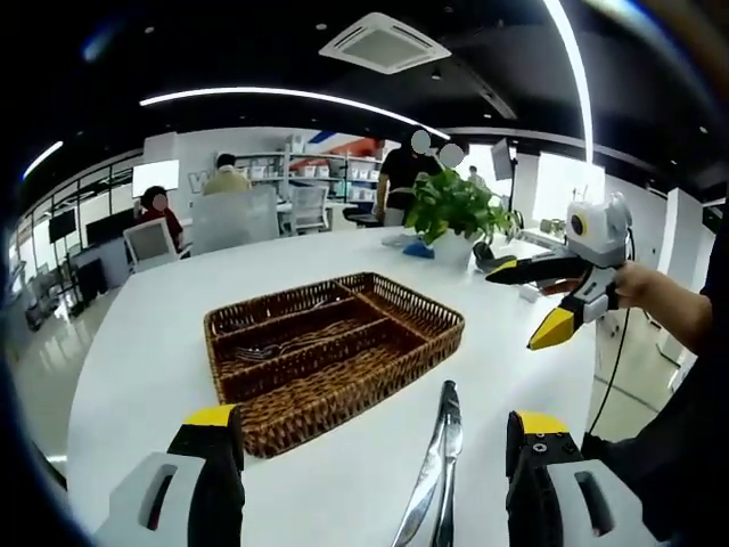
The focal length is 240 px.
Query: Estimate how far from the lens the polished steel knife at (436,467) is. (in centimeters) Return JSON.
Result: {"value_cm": 19.0}
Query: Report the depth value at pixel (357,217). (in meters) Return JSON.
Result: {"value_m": 2.128}
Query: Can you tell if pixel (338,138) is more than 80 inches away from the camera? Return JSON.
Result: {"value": true}
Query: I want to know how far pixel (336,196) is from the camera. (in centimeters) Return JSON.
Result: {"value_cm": 399.8}
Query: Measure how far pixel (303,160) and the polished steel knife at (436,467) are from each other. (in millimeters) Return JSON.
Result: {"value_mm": 4760}
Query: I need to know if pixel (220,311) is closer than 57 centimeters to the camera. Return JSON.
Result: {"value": true}
